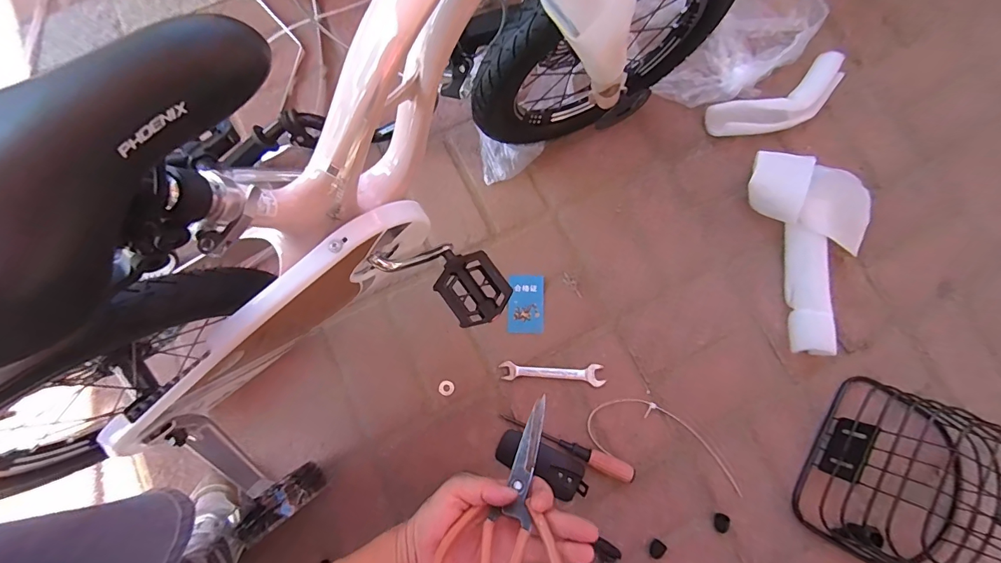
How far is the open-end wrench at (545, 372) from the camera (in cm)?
63.4
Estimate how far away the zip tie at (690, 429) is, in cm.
62.8
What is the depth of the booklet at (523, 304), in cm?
65.9
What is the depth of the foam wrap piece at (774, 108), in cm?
70.1
